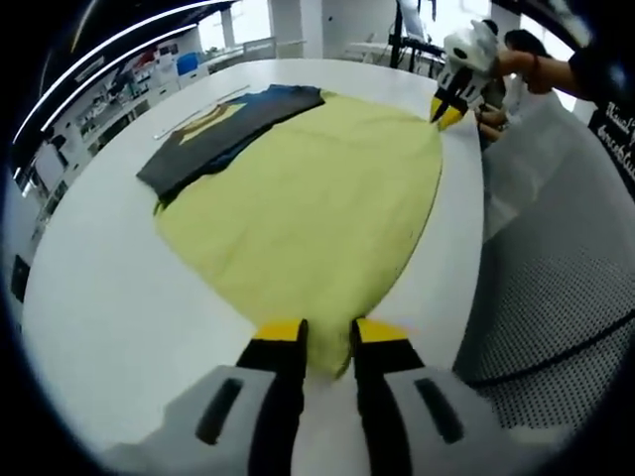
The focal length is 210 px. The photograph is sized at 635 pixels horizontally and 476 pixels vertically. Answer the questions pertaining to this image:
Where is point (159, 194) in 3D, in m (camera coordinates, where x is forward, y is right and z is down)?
(0.192, -0.204, -0.048)

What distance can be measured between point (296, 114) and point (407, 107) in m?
0.207

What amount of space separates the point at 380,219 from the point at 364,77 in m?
0.501

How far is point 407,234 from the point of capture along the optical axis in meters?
0.162

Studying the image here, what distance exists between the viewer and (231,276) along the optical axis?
14.4 cm

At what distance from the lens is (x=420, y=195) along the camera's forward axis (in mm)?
186

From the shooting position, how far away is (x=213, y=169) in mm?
218

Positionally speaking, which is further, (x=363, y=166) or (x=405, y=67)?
(x=405, y=67)

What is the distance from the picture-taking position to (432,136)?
0.255m

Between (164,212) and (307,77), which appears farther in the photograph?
(307,77)

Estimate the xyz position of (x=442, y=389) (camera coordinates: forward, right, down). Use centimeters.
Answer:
(4.7, 3.9, 5.2)

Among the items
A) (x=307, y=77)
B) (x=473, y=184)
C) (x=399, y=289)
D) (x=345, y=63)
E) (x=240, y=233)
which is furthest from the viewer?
(x=345, y=63)

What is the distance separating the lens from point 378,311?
0.129 metres

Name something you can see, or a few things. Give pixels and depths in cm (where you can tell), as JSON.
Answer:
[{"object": "pale yellow garment", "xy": [308, 197], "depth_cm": 18.6}, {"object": "round white table", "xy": [99, 287]}]

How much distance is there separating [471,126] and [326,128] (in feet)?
0.986

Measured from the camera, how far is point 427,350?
0.111 metres

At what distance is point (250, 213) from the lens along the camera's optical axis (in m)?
0.177

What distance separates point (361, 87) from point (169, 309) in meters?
0.510
